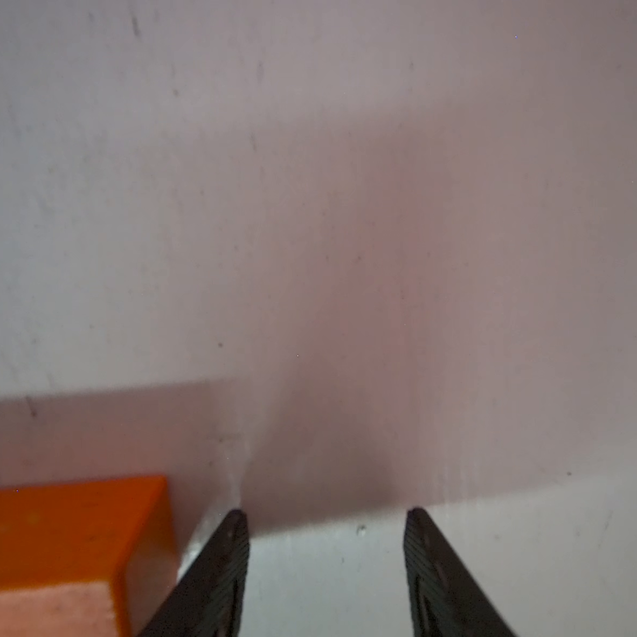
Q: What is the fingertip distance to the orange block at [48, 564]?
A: approx. 0.061 metres
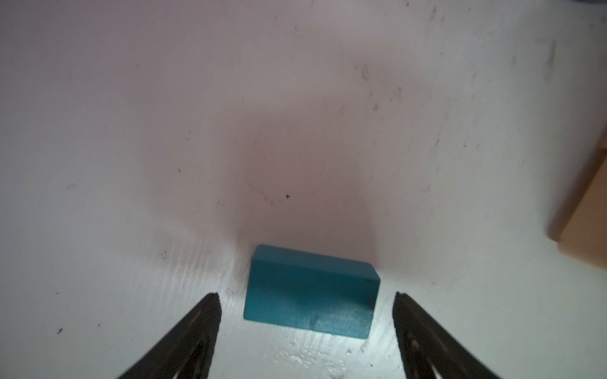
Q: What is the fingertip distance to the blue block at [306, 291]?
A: approx. 0.006 metres
